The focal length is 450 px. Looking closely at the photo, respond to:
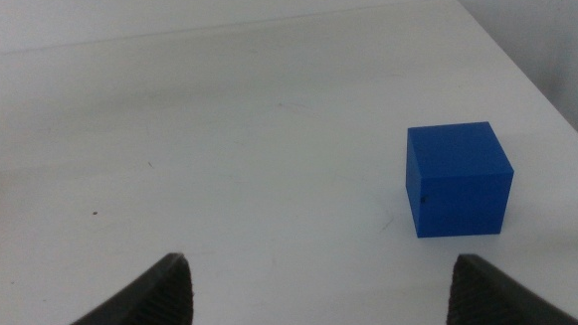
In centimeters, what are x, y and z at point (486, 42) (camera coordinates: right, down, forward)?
(21.4, -13.0, 48.5)

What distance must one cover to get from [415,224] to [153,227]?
18.2 cm

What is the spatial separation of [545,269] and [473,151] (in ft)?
0.256

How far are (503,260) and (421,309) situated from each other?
6.1 cm

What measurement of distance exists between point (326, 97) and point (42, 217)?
0.262 m

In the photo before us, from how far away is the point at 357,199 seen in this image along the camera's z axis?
320 mm

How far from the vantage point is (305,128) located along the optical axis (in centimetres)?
39.7

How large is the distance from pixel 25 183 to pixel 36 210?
4.4 cm

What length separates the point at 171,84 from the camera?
1.628 feet

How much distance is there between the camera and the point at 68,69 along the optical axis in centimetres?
56.5

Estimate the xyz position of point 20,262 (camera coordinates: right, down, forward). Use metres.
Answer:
(-0.185, 0.069, 0.314)

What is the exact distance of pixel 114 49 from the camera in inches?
23.55

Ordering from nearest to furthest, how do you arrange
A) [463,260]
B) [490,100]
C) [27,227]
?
[463,260], [27,227], [490,100]

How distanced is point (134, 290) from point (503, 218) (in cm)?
23.9

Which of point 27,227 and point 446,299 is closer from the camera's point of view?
point 446,299

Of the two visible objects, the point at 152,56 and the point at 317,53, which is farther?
the point at 152,56

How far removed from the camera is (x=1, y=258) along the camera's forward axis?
1.048 feet

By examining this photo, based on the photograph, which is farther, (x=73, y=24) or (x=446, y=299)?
(x=73, y=24)

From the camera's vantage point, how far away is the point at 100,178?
0.379 m

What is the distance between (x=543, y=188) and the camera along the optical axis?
30.4cm

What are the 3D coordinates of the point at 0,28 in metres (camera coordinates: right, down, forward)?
(-0.391, -0.182, 0.619)

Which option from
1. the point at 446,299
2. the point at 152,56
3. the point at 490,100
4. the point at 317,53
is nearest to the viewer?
the point at 446,299

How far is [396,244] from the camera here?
0.284 m
